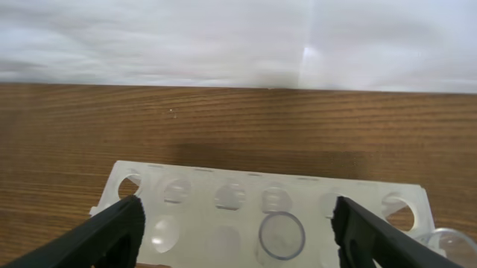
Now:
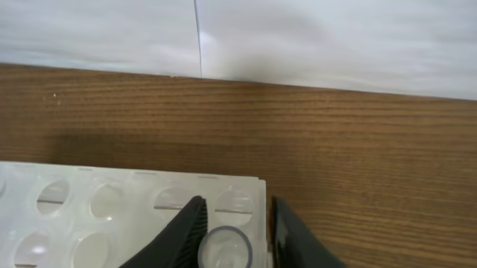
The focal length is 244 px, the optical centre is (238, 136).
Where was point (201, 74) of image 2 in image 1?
[297, 85]
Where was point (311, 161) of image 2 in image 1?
[423, 167]
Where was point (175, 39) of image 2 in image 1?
[281, 54]
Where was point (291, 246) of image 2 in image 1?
on the gripper
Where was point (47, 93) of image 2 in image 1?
[164, 108]
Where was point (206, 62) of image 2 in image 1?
[305, 74]
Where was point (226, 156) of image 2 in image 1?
[333, 162]
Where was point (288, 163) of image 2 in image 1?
[398, 169]
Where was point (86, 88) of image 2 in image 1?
[195, 103]
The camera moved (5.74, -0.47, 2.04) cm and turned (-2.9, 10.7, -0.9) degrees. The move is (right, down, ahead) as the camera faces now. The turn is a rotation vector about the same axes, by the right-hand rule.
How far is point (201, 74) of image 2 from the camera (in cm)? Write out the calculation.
In image 1: (297, 85)
Lens distortion: small
With the camera's turn undone = (297, 85) rotated by (2.9, -10.7, 0.9) degrees = (252, 74)
Shift in x = 252 - 201 = 51 px
Pixels from centre = 252 - 238 = 14 px
Depth = (focal length * move right - pixels from centre * move ahead) / shift = (244 * 5.74 - 14 * 2.04) / 51 = (1400.56 - 28.56) / 51 = 1372 / 51 = 26.9 cm
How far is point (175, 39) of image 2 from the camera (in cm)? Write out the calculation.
In image 1: (281, 54)
Lens distortion: small
With the camera's turn undone = (281, 54) rotated by (2.9, -10.7, 0.9) degrees = (237, 42)
Shift in x = 237 - 175 = 62 px
Pixels from centre = 237 - 238 = -1 px
Depth = (focal length * move right - pixels from centre * move ahead) / shift = (244 * 5.74 - (-1) * 2.04) / 62 = (1400.56 - (-2.04)) / 62 = 1402.6 / 62 = 22.6 cm
